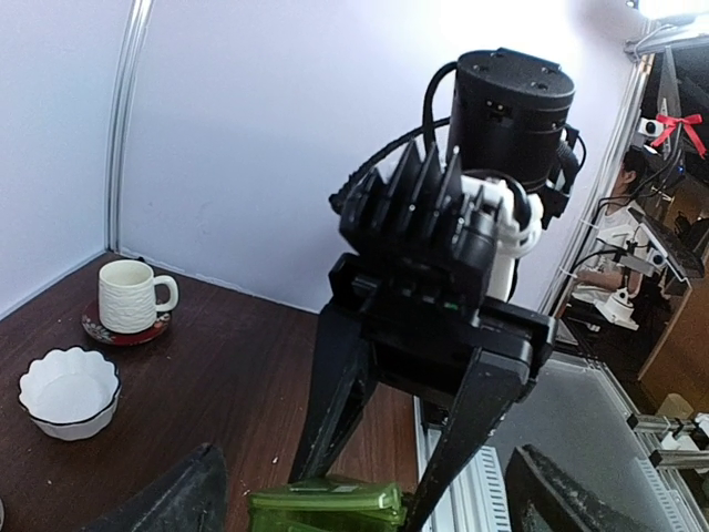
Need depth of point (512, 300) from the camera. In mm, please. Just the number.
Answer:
775
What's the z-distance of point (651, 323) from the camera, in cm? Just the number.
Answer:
259.9
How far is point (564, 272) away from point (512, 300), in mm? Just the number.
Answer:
132
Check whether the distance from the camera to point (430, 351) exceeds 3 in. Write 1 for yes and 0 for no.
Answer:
1
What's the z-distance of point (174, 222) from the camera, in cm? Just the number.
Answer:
75.6
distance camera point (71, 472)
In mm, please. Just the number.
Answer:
283
